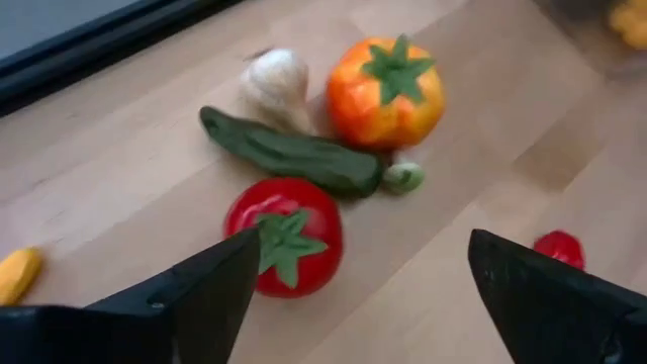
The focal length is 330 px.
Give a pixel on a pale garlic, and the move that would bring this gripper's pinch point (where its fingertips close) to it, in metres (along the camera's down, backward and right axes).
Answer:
[275,82], offset (-0.084, -0.097, -0.042)

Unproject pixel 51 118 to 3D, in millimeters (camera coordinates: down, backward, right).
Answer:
(-43, -209, -178)

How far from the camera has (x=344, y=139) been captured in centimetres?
22.9

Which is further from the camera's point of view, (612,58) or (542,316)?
(612,58)

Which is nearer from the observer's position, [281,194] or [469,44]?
[281,194]

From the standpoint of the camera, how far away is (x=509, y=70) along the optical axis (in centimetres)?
30.3

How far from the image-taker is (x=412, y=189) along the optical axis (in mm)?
241

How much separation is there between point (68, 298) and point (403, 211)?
0.224 metres

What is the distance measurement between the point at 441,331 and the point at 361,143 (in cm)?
14.8

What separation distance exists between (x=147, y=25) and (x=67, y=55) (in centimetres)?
5.3

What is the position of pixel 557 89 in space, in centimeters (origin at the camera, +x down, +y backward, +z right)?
(-9.3, -31.1, 22.2)

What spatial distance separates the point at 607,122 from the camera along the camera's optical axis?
12.44 inches

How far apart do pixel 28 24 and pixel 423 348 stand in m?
0.338

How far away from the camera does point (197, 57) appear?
0.239 meters

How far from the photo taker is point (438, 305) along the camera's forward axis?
0.239 m

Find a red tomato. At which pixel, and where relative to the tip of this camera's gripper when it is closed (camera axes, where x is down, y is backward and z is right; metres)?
(283, 235), offset (0.006, -0.055, -0.032)

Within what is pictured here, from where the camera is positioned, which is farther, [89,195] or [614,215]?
[614,215]

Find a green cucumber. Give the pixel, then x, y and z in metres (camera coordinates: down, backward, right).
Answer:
(288, 153), at (-0.021, -0.207, -0.024)

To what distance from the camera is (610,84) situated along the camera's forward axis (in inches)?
12.94

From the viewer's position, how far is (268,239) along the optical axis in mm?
161
